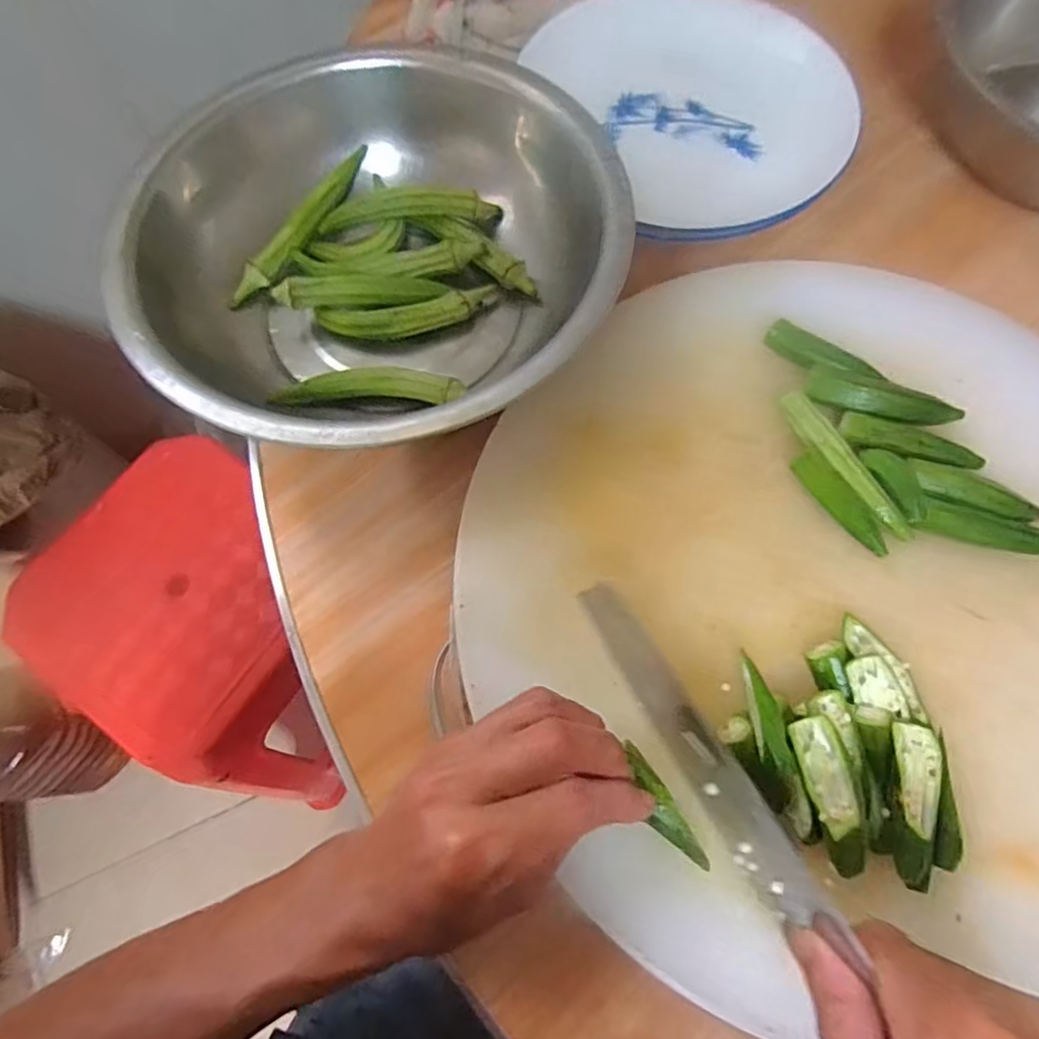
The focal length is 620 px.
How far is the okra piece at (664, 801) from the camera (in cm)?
28.0
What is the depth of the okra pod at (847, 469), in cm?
34.2
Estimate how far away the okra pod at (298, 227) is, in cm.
42.4
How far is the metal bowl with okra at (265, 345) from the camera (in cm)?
38.5
